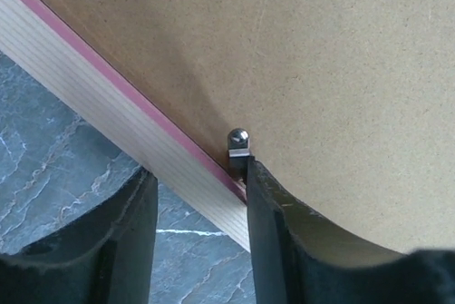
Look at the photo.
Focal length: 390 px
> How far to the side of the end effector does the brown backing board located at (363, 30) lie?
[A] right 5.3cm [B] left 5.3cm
A
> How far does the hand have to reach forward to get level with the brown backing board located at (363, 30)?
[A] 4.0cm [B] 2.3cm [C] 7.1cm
B
